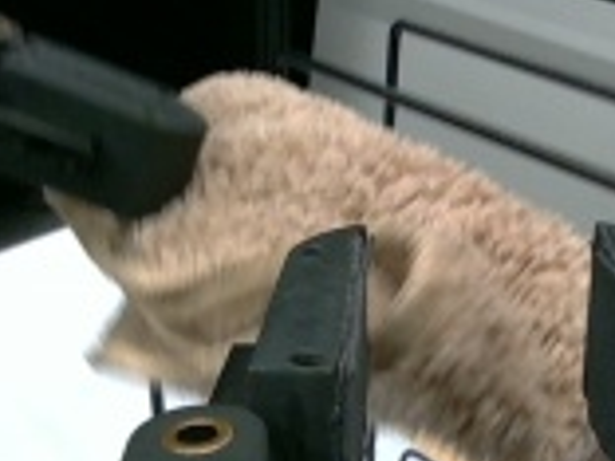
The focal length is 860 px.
(1) Which of the surface at (266, 415) and the surface at (341, 33) is at the greater distance from the camera? Answer in a sentence.
Solution: The surface at (341, 33) is deeper.
(2) Which of the surface at (226, 234) and the surface at (427, 13) is at the greater distance from the camera? Answer in a sentence.
Solution: The surface at (427, 13) is deeper.
(3) Which of the surface at (17, 332) and the surface at (21, 435) is at the greater distance from the camera? Answer in a sentence.
Solution: The surface at (17, 332) is deeper.
(4) How much distance separates the camera from the surface at (128, 68)? Give it in centimeters. Answer in a sentence.
Solution: The surface at (128, 68) sits about 163.7 cm away.
(5) What's the spatial distance between the surface at (21, 435) and the surface at (266, 415)? Give it in centimeters. Tell me briefly.
Solution: About 46.0 cm, straight-line.
